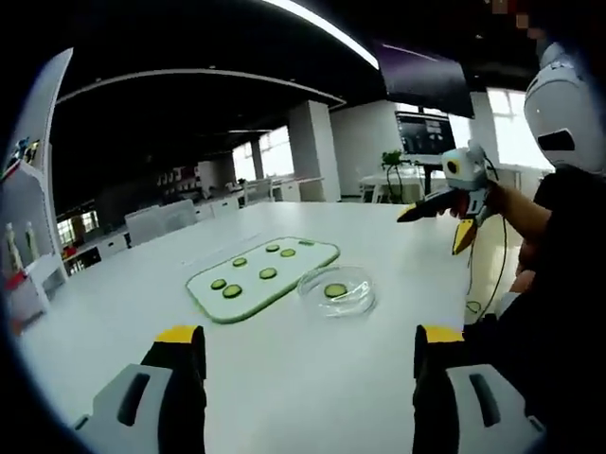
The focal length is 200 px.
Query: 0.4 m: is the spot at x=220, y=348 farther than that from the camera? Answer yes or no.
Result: no
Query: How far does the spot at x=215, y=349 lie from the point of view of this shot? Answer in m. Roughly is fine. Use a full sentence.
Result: The camera's distance to the spot at x=215, y=349 comes out to 0.19 m.
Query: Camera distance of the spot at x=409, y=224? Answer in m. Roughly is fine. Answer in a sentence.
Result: The distance between the lens and the spot at x=409, y=224 is 0.51 m.
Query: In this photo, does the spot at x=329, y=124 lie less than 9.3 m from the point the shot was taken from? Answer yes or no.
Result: yes
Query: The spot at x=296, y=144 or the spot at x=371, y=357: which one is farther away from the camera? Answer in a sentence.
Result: Comparing the spot at x=296, y=144 with the spot at x=371, y=357, the object at greater depth is the spot at x=296, y=144.
